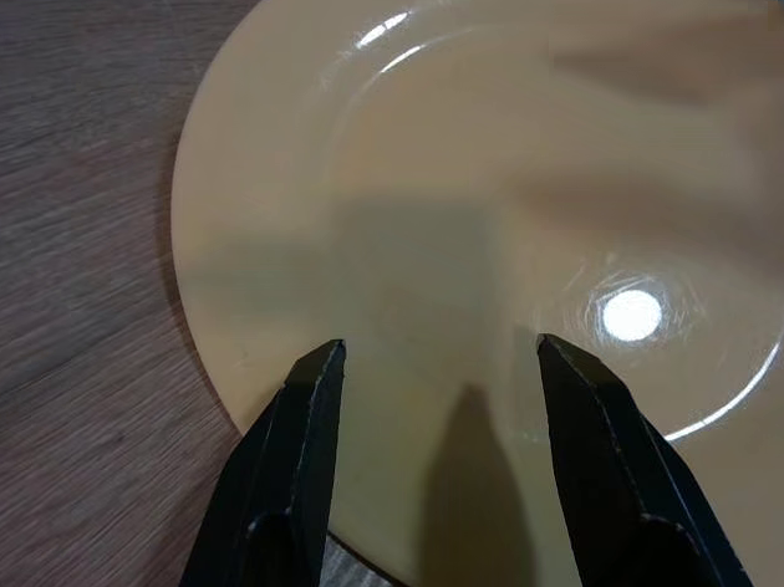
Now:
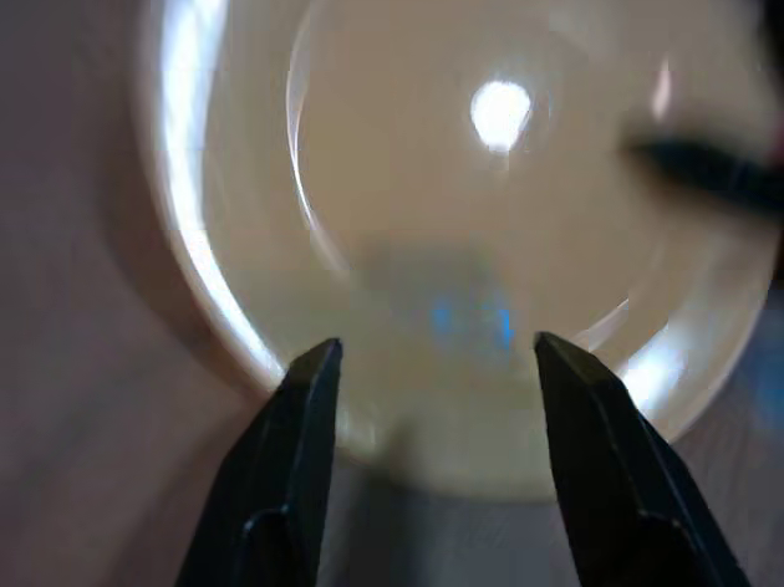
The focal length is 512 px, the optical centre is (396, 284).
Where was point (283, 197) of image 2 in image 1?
moved
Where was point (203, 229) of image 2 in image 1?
moved
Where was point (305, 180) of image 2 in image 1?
moved
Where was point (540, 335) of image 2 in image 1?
on the gripper
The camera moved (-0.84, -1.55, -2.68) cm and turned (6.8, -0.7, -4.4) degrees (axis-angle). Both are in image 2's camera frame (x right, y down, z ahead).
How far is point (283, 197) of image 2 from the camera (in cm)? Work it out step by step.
In image 1: it moved, so can't triangulate
Depth by eye: about 13.5 cm
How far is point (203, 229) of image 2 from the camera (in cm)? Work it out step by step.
In image 1: it moved, so can't triangulate
Depth by eye: about 12.9 cm
